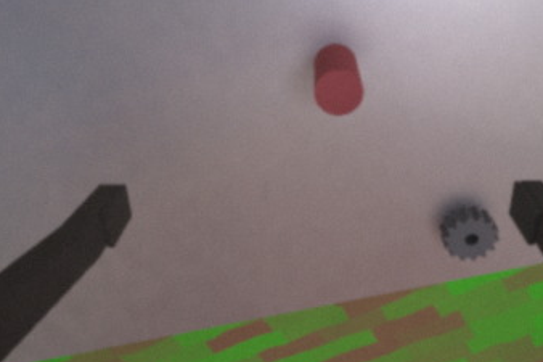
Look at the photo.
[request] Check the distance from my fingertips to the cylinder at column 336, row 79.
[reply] around 8.5 cm
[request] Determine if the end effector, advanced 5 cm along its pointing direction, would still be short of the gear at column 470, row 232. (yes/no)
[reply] yes
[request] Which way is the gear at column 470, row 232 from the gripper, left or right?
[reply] right
